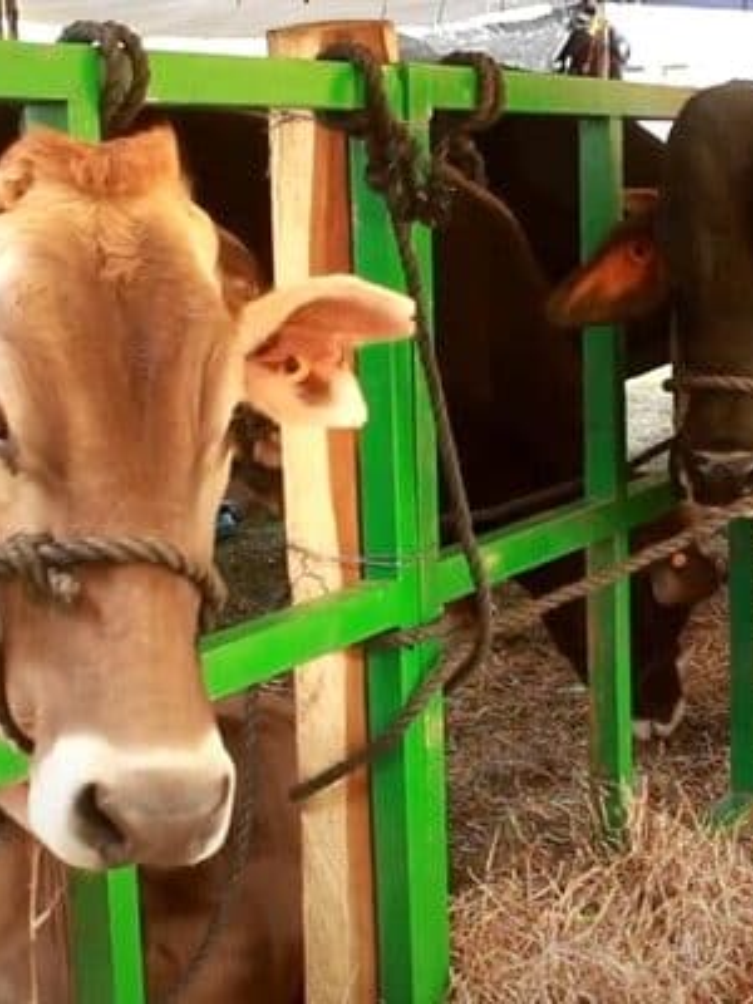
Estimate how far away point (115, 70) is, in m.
2.047
